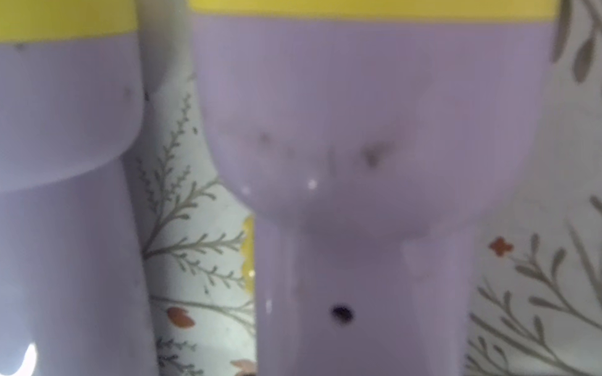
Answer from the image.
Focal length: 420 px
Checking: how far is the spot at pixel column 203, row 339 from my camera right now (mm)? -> 119 mm
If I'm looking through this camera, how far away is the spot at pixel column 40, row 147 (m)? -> 0.073 m
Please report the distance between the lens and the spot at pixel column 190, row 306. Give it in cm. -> 11.7 cm
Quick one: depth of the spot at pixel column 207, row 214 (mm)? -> 106 mm
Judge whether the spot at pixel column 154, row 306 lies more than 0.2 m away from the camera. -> No
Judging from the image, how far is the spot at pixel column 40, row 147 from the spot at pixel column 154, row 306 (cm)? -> 6.1 cm
